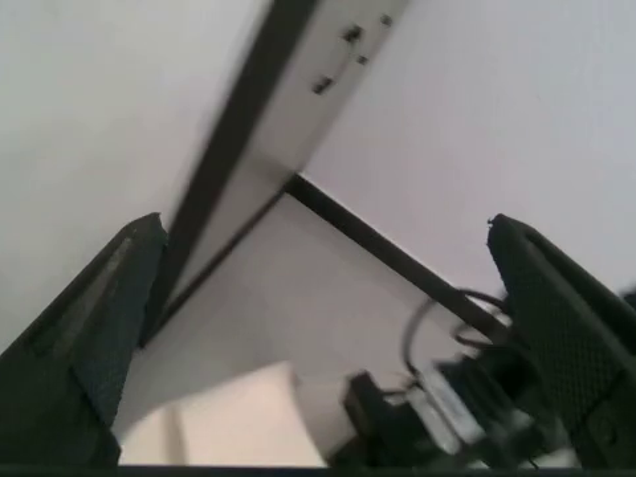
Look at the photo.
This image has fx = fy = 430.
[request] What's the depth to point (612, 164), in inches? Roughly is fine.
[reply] Approx. 32 in.
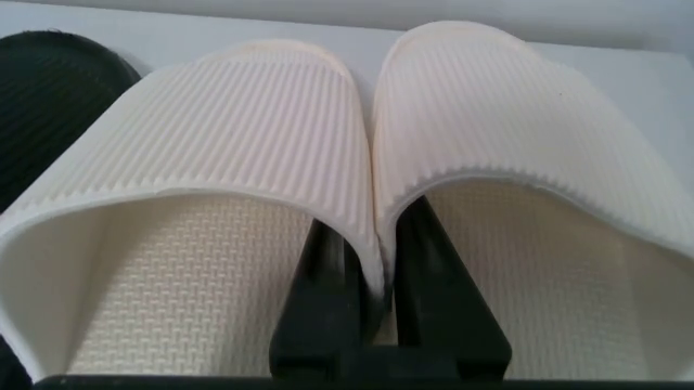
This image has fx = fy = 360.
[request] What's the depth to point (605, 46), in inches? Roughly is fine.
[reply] Approx. 11 in.
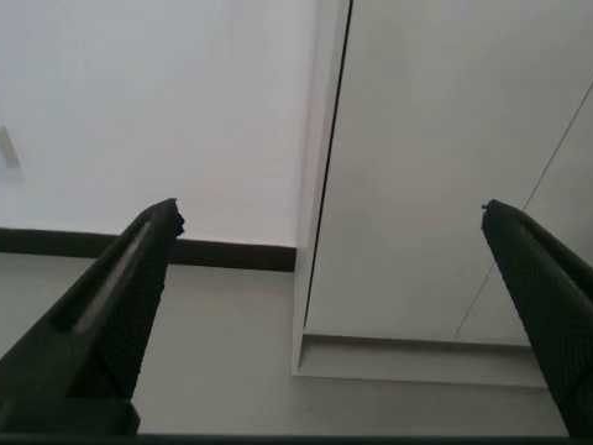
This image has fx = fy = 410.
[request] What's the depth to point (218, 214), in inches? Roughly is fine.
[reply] Approx. 36 in.
